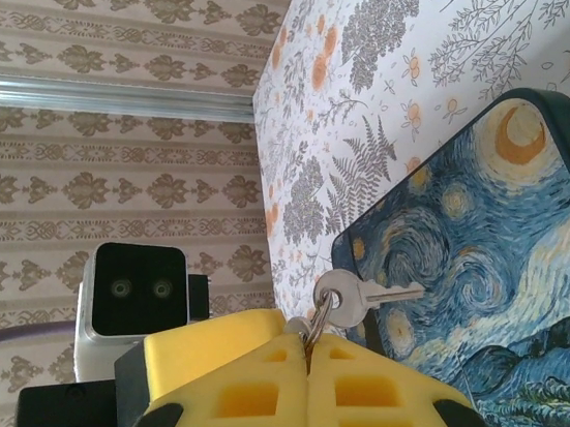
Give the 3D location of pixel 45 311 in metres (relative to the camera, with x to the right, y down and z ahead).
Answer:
(-0.364, 0.149, 0.629)

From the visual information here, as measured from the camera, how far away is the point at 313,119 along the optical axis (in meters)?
0.490

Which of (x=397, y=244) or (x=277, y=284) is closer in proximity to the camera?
(x=397, y=244)

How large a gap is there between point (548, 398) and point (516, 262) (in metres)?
0.043

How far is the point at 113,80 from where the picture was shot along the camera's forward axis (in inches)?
29.13

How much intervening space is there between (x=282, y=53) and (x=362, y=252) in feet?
1.472

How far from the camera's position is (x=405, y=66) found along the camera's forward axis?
12.33 inches

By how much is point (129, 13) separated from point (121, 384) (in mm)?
623

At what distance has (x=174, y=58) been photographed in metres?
0.705

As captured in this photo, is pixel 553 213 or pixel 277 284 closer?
pixel 553 213

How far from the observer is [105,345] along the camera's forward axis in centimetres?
17.0

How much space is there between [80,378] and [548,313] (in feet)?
0.575

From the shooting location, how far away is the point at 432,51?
11.05 inches

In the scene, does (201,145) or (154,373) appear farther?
(201,145)

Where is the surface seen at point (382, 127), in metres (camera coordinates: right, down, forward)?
(0.085, -0.075, 0.346)

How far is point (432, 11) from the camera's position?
0.280 m

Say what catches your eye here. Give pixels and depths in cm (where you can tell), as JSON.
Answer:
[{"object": "key", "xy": [369, 294]}, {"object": "box", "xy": [506, 263], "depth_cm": 13.9}, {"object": "small metal ring", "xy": [323, 314]}]

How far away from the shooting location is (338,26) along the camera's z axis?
421mm
